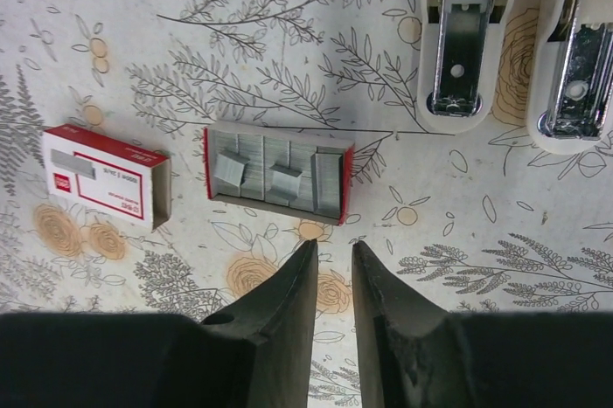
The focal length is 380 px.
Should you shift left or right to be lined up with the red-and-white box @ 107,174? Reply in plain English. The lateral correction needed for the red-and-white box @ 107,174 is to the left.
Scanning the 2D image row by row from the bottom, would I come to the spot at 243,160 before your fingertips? No.
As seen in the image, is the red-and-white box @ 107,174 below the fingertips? No.
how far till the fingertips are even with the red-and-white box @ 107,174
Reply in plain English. Along where the gripper points, the separation between its tips and the red-and-white box @ 107,174 is 5.3 centimeters.
